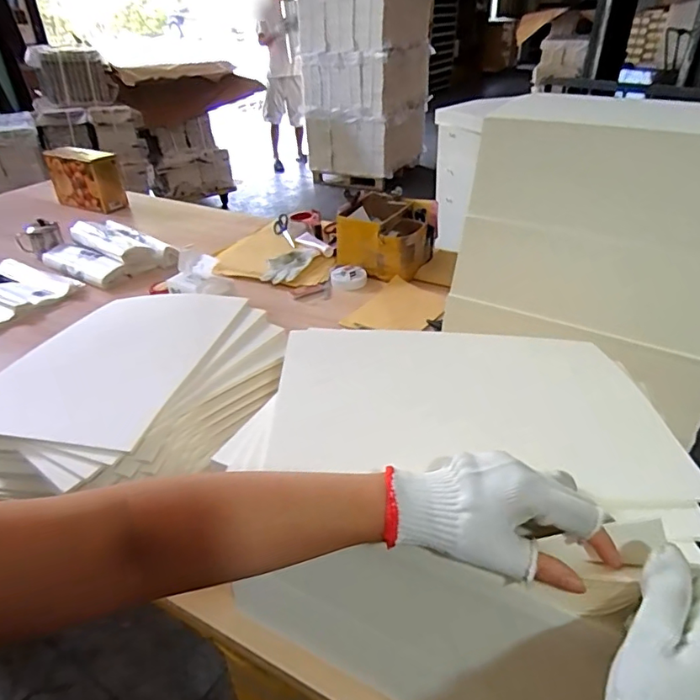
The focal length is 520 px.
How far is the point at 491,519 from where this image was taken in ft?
1.171

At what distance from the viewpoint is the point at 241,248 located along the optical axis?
1680mm

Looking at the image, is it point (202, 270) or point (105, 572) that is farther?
point (202, 270)

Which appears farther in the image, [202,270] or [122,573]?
[202,270]

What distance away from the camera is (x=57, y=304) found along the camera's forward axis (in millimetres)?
1349

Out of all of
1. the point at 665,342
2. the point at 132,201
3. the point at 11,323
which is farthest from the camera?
the point at 132,201

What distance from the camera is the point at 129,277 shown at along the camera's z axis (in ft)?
4.924

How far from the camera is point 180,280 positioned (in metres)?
1.326

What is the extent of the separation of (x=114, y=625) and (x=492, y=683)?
1454 millimetres

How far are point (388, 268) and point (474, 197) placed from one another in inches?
27.65

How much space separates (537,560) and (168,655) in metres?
1.478

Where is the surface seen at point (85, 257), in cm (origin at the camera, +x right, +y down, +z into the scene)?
(-77.8, -27.1, 151.5)

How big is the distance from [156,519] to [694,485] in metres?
0.434

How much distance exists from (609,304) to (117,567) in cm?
68.8

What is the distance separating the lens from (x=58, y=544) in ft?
1.036

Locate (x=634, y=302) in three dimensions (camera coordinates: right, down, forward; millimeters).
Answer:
(395, -66, 715)

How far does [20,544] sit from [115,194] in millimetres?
2016

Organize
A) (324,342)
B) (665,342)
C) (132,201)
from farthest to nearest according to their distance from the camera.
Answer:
1. (132,201)
2. (665,342)
3. (324,342)

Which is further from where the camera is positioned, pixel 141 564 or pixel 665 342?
pixel 665 342

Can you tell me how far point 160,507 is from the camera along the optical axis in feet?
1.139

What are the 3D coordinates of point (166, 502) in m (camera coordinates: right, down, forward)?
(-0.124, 0.103, 0.349)

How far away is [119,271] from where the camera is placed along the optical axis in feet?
4.850

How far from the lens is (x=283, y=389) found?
1.908ft
